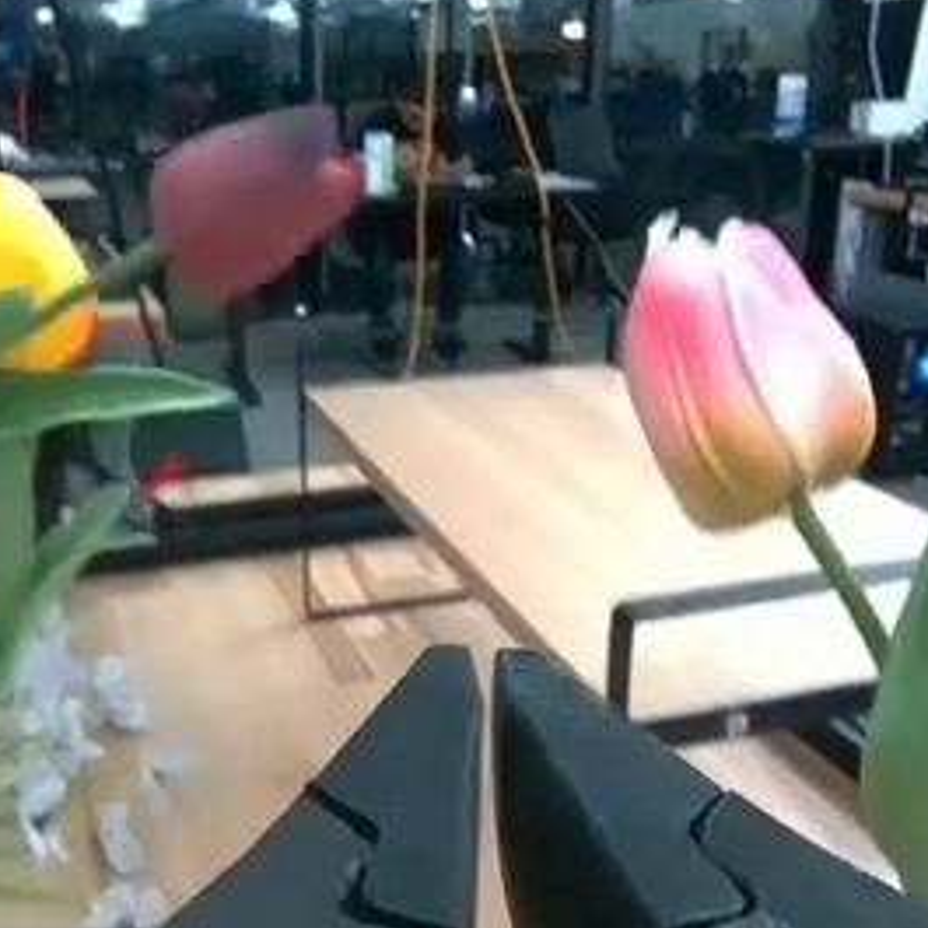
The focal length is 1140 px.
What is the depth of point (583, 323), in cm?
472.1
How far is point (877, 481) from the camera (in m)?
3.49
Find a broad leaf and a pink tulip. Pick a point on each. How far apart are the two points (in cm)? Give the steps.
Broad leaf: at (922, 779), depth ≈ 18.8 cm
Pink tulip: at (744, 369), depth ≈ 17.9 cm
Difference across the image ≈ 7.4 cm
Depth difference = 18.8 - 17.9 = 0.9 cm
Straight-line distance = sqrt(difference across the image^2 + depth difference^2) = sqrt(7.4^2 + 0.9^2) = 7.5 cm
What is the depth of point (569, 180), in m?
4.52
